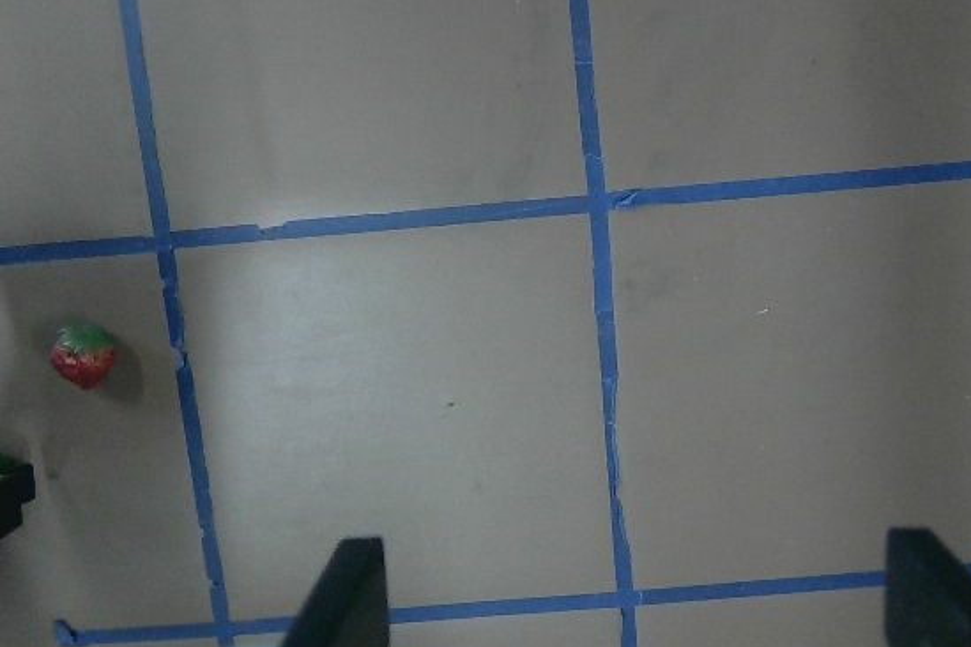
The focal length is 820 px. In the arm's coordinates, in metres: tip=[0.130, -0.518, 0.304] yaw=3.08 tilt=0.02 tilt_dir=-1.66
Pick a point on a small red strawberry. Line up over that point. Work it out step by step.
Small red strawberry: at (84, 347)
Spot straight below the gripper: (595, 314)
Offset right in the image ≈ -0.276 m
Offset up in the image ≈ -0.008 m
Image right, in the arm's axes = (cos(yaw), sin(yaw)) = (cos(3.08), sin(3.08)) = (-0.998, 0.062)
Image up, in the arm's axes = (-sin(yaw), cos(yaw)) = (-0.062, -0.998)
Move = offset right · image right + offset up · image up = -0.276 · (-0.998, 0.062) + (-0.008) · (-0.062, -0.998) = (0.276, -0.009) m
Goal = tip + move = (0.130, -0.518) + (0.276, -0.009) = (0.406, -0.527) m
Length of the move = √(0.276² + (-0.009)²) = 0.276 m
Lined up before the move (within 0.02 m)? 0.276 ≥ 0.02, so no
